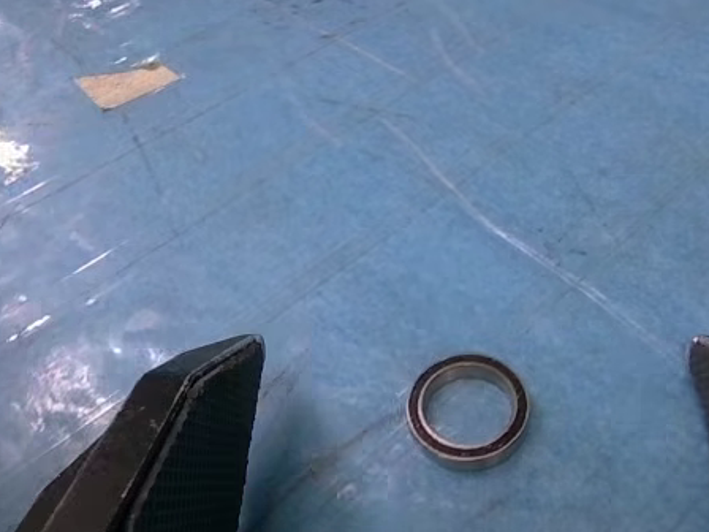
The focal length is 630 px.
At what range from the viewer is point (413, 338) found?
0.380 feet

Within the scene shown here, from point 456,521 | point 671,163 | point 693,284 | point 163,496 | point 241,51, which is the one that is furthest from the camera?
point 241,51

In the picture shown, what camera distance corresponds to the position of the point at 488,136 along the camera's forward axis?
0.15 m

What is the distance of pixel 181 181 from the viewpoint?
0.520 ft

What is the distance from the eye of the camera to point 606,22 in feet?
0.62

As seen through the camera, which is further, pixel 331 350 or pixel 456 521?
pixel 331 350

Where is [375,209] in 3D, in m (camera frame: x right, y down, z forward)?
(0.005, -0.012, 0.141)

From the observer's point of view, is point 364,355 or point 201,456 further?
point 364,355

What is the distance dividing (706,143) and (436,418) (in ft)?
0.32

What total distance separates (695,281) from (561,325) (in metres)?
0.03

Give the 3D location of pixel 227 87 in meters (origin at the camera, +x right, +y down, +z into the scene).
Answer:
(-0.037, -0.052, 0.188)

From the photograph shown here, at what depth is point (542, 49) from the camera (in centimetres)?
18.1

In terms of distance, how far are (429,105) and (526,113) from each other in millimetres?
25

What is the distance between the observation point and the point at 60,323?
0.434 ft

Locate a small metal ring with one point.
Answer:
(467, 410)

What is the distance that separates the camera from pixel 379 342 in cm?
11.6

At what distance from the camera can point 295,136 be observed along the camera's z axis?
0.17 metres

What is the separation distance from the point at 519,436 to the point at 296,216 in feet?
0.24
